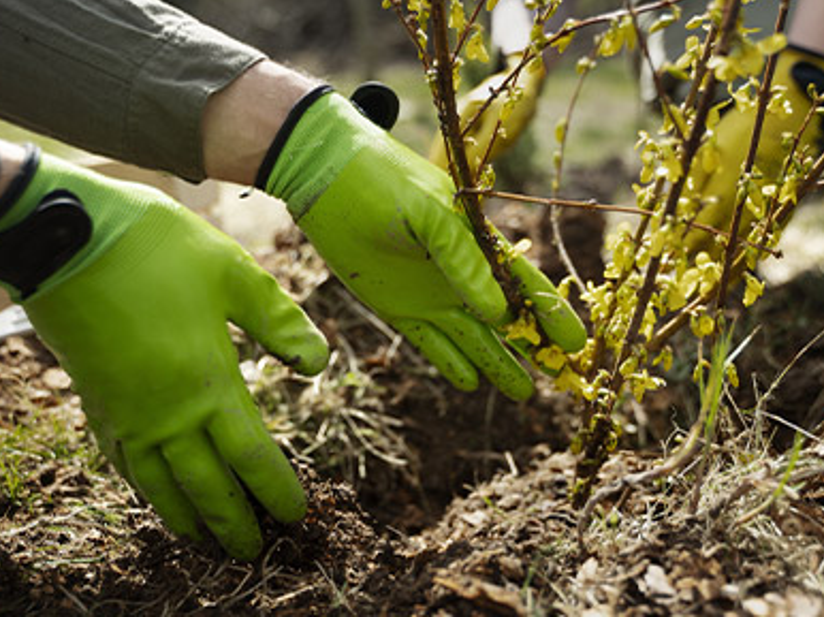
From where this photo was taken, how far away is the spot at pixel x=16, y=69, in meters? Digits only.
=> 0.673
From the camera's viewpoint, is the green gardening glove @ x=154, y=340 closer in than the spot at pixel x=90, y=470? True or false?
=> true
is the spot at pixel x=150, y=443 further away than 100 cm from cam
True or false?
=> false
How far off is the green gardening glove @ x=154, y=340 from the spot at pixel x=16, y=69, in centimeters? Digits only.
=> 20.7
